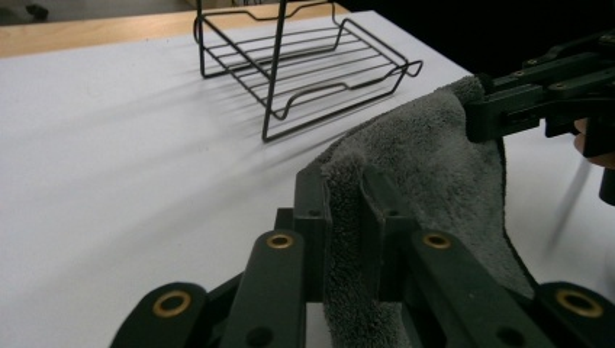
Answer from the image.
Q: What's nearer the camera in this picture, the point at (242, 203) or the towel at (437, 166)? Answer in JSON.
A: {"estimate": "towel at (437, 166)"}
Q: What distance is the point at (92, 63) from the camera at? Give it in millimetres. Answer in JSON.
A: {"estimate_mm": 299}
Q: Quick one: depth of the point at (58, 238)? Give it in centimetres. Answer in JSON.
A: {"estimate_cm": 18.6}
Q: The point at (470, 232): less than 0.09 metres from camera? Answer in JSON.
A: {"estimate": false}
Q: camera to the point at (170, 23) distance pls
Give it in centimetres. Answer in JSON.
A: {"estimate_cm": 41.5}
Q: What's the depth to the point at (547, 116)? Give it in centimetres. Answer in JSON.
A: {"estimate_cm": 16.7}
